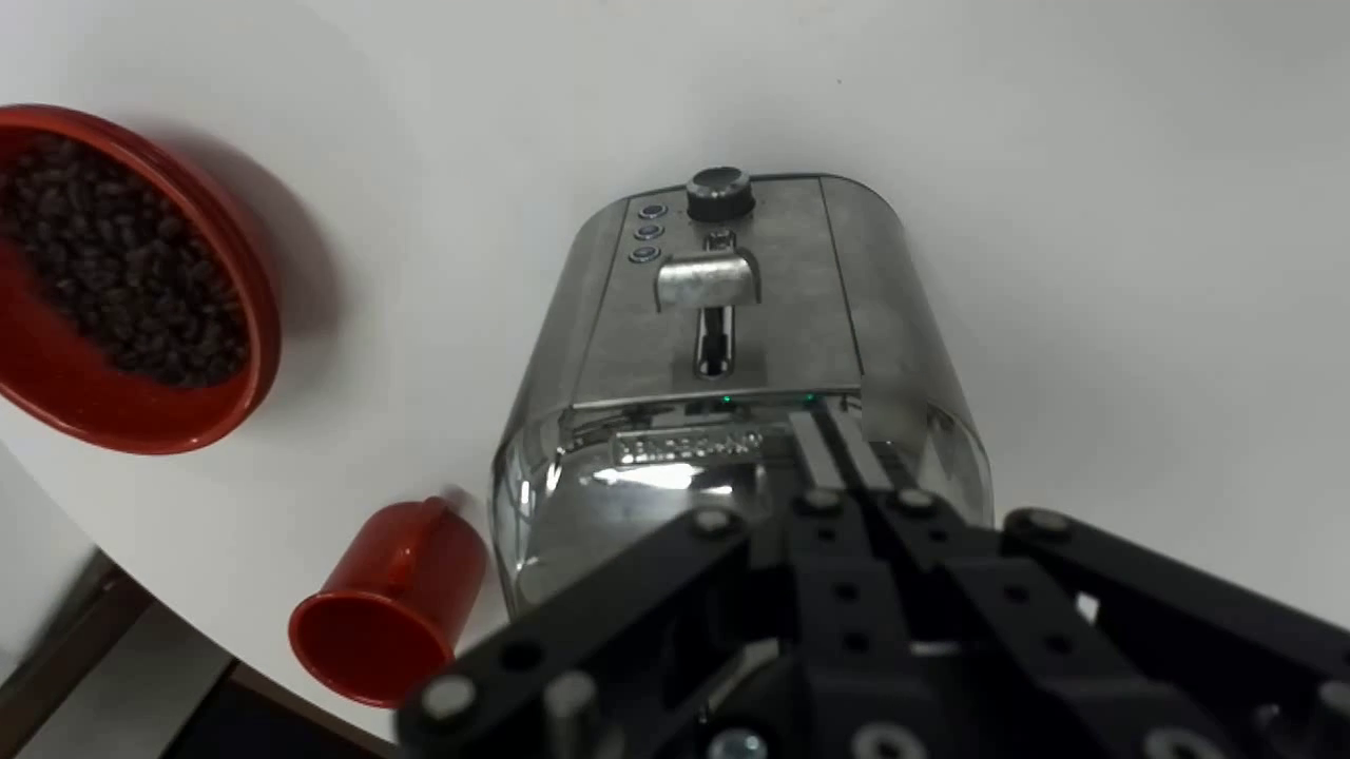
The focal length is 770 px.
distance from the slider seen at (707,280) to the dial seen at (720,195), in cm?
7.0 cm.
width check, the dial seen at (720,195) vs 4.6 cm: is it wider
No.
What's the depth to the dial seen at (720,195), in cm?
28.0 cm.
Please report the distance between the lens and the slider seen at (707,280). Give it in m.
0.223 m.
